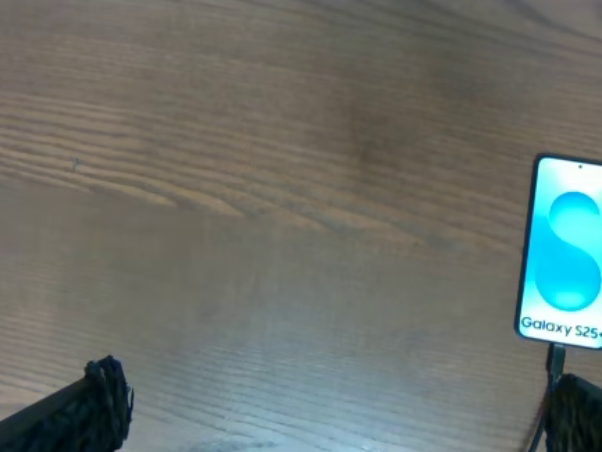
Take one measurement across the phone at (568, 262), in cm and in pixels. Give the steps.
True span ~ 15.6 cm
Edges: (560, 342), (579, 159)
Span in pixels = sqrt((579 - 560)**2 + (342 - 159)**2) = 184 px
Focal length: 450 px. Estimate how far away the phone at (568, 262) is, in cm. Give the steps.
Depth = focal length * true span / span in pixels = 450 * 15.6 / 184 = 38.2 cm
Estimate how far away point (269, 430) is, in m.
0.372
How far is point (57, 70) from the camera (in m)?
0.411
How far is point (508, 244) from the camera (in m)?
0.388
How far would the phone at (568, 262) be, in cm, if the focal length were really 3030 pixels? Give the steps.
Depth = focal length * true span / span in pixels = 3030 * 15.6 / 184 = 256.9 cm
